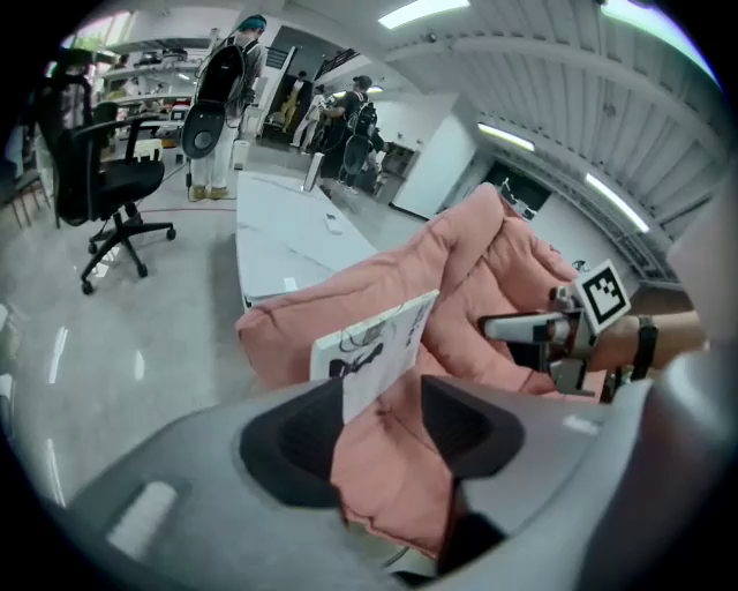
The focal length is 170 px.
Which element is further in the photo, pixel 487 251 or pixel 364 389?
pixel 487 251

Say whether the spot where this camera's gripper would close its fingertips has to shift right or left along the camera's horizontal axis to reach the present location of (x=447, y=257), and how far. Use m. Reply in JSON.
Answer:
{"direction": "right", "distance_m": 0.159}

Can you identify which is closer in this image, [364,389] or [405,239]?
[364,389]

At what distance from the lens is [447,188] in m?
3.755

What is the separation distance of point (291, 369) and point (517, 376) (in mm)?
559

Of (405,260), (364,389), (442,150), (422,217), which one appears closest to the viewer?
(364,389)

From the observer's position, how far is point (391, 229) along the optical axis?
2472 mm

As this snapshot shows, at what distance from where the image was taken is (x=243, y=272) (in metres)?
0.345

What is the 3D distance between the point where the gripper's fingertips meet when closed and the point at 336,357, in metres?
0.059

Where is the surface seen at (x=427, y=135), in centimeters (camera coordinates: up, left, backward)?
(301.2, -94.9, -262.1)

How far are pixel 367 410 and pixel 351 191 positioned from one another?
3.590m

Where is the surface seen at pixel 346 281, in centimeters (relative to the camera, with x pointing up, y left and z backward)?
(1.3, 3.9, -21.1)

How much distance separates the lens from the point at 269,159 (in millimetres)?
2393

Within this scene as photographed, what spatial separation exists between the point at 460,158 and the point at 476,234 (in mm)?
4320

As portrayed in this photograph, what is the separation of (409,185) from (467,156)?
1729 mm

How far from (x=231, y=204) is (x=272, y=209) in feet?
3.654

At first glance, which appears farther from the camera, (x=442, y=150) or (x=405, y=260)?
(x=442, y=150)

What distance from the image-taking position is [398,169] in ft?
10.352

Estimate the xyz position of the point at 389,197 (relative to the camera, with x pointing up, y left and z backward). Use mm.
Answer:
(1979, -237, -3410)

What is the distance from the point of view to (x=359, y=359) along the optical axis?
0.609 feet

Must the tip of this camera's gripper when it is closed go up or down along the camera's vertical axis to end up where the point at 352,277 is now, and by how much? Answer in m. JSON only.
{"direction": "up", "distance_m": 0.072}

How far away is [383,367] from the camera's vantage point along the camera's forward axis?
0.259m

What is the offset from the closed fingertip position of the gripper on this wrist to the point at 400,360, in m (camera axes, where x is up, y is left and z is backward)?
(-0.077, -0.035, -0.202)

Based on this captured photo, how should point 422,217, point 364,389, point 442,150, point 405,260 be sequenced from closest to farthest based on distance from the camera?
point 364,389, point 405,260, point 442,150, point 422,217

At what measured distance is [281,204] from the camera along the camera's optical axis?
655 mm

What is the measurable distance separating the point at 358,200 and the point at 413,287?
3015 mm

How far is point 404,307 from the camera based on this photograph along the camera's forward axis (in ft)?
0.740
